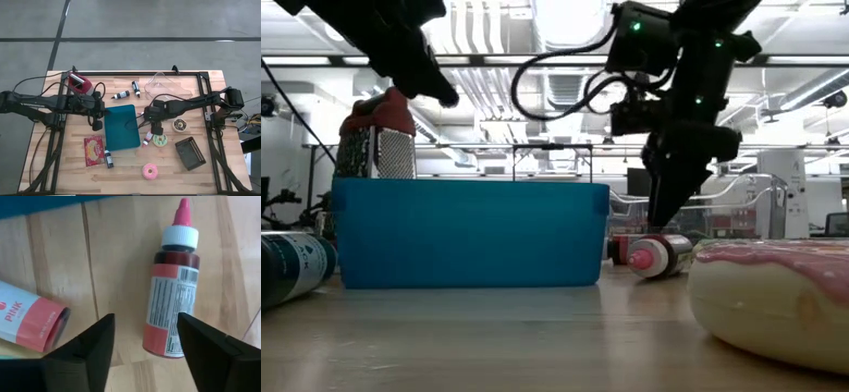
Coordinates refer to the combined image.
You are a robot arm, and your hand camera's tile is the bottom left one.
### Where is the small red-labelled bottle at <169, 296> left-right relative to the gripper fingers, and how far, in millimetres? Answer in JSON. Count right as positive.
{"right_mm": 14}

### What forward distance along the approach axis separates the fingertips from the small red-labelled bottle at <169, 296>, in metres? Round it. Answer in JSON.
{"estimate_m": 0.02}

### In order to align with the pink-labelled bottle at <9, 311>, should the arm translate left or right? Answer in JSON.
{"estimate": "left"}

